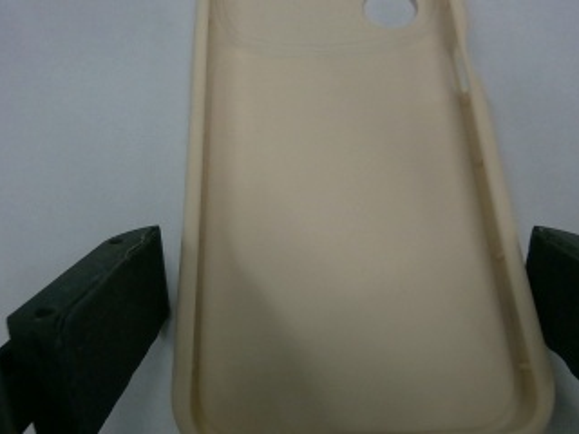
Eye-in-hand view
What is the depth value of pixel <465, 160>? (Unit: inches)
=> 4.3
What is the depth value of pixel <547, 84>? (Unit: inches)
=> 4.5
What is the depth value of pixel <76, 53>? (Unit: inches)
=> 5.1
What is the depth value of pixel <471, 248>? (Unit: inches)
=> 3.4
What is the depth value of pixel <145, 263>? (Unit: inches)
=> 3.0
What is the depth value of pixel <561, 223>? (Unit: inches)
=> 3.9
